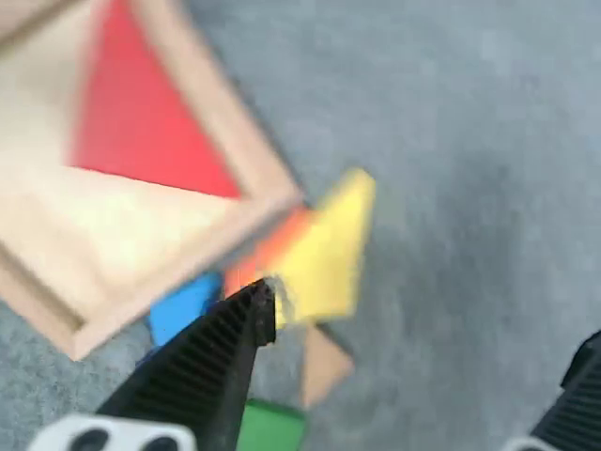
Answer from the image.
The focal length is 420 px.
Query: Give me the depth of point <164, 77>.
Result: 17.3 cm.
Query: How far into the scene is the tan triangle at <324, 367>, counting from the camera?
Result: 21.7 cm.
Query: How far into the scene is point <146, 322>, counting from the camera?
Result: 19.5 cm from the camera.
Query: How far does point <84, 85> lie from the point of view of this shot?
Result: Looks like 16.9 cm.
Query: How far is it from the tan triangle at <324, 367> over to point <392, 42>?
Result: Roughly 16.0 cm.
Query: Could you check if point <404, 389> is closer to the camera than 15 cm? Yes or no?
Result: no
